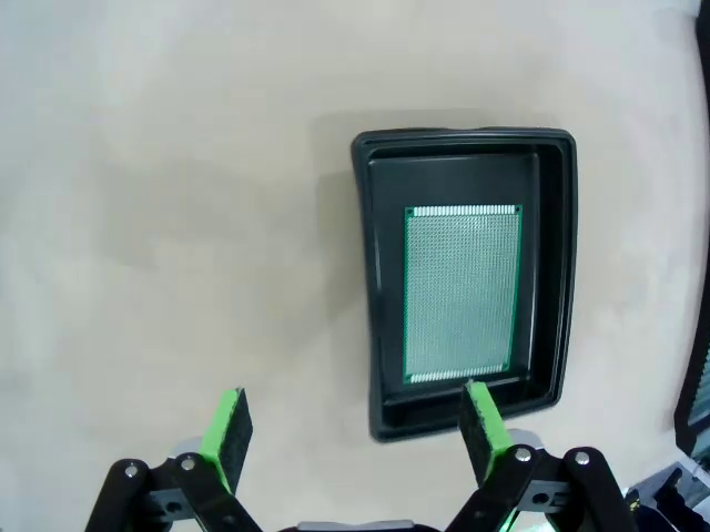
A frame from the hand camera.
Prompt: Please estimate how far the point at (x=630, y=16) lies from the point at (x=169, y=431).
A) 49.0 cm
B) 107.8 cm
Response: A

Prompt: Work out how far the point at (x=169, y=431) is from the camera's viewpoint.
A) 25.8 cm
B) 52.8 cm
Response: A

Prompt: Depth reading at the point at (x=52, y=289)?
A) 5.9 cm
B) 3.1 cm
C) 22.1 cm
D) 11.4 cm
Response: C

